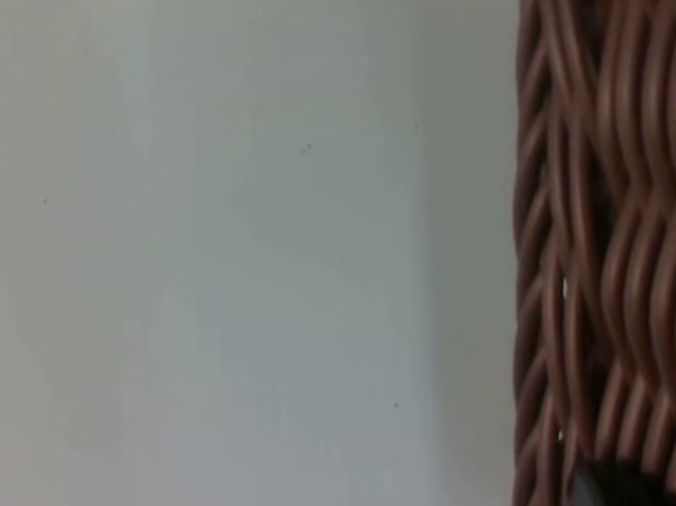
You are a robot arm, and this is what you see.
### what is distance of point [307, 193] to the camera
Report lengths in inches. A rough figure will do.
Approx. 11 in.

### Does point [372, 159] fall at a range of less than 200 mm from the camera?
Nope.

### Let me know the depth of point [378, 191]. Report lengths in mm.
Approx. 292 mm.

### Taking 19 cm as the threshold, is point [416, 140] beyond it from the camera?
Yep.

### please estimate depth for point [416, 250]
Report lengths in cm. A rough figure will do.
Approx. 30 cm.

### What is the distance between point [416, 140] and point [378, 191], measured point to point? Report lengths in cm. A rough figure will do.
Approx. 2 cm.

